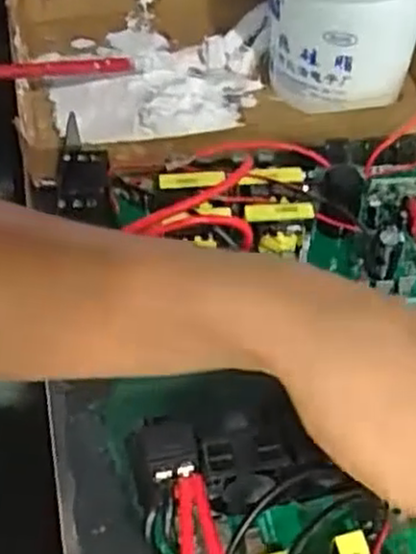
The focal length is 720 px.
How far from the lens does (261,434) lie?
1.021 ft

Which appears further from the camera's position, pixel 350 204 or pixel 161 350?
pixel 350 204

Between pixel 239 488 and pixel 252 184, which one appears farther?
pixel 252 184

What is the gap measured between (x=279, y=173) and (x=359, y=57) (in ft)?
0.402

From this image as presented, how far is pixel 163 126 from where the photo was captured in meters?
0.537

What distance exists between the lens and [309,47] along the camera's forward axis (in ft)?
1.666

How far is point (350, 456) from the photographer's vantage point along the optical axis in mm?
231

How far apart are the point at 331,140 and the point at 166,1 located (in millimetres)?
254

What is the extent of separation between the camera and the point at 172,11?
66.7cm

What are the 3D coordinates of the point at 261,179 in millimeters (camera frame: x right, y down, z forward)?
(33, -60, 444)

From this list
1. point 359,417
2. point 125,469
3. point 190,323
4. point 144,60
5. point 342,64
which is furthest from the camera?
point 144,60

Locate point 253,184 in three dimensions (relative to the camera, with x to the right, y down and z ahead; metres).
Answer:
(0.028, -0.056, 0.444)

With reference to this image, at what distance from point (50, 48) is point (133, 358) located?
457mm

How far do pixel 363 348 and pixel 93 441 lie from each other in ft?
0.651

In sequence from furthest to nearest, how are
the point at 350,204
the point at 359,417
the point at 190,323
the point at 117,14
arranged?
the point at 117,14
the point at 350,204
the point at 190,323
the point at 359,417

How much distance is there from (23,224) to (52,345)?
0.049 meters

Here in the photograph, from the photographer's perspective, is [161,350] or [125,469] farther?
[125,469]

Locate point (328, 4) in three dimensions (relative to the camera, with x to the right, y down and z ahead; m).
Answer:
(0.079, -0.178, 0.479)

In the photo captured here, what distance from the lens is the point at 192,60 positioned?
0.589 m

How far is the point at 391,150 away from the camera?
498 millimetres

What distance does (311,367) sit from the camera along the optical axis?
227 mm

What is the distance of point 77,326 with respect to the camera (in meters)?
0.279
